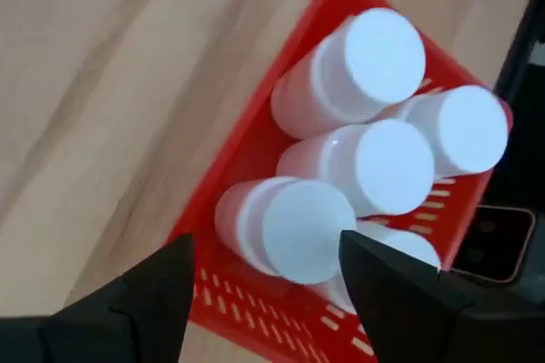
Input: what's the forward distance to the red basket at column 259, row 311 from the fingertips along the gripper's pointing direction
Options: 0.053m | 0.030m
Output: 0.030m
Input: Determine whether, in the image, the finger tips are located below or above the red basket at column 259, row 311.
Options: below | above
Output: above
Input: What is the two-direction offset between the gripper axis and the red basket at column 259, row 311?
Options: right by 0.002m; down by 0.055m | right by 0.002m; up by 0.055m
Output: right by 0.002m; down by 0.055m
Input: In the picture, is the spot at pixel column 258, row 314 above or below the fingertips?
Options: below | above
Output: below
